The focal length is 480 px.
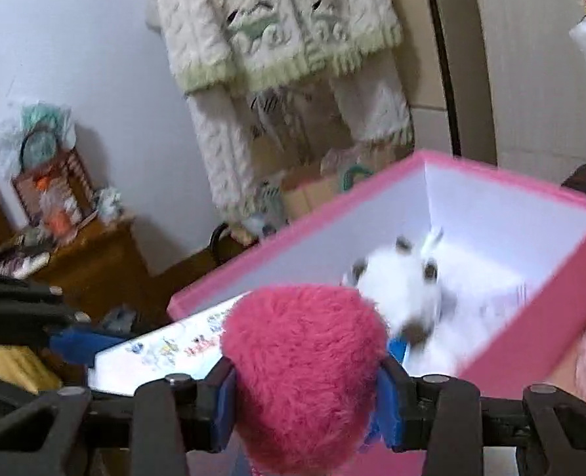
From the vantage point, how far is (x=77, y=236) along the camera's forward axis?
3.951 feet

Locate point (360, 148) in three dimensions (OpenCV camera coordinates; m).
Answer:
(0.175, -0.234, 1.253)

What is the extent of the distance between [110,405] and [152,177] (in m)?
1.62

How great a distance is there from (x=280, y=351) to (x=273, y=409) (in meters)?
0.01

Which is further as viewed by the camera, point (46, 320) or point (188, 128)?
point (188, 128)

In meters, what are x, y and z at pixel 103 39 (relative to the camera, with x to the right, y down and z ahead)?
(-0.600, -0.628, 1.372)

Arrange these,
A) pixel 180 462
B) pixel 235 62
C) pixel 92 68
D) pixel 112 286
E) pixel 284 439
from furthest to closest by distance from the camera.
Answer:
pixel 92 68
pixel 112 286
pixel 235 62
pixel 284 439
pixel 180 462

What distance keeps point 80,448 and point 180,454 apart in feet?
0.07

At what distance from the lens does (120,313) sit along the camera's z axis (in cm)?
121.2

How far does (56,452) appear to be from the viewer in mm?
65

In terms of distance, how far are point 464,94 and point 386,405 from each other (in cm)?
125.9

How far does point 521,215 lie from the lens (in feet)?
1.30

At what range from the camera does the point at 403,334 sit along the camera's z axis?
37.1cm

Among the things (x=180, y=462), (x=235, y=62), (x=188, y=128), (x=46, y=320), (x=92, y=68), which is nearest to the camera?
(x=180, y=462)

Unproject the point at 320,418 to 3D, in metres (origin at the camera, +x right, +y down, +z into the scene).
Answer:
(0.007, 0.044, 0.113)

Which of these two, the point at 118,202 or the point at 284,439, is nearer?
the point at 284,439

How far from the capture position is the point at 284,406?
0.11 metres

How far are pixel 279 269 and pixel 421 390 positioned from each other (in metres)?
0.31

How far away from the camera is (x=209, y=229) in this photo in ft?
5.99

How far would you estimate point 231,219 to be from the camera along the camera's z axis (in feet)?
3.97

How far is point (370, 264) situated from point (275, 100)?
1330mm

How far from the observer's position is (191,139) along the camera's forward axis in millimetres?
1679

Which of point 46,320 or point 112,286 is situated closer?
point 46,320
